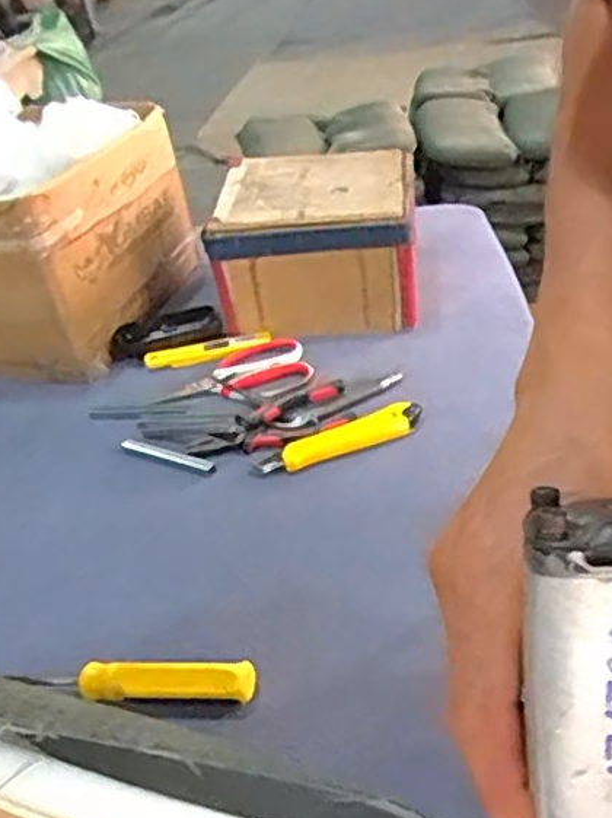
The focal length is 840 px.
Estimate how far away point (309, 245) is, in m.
0.882
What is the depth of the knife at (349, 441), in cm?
74.5
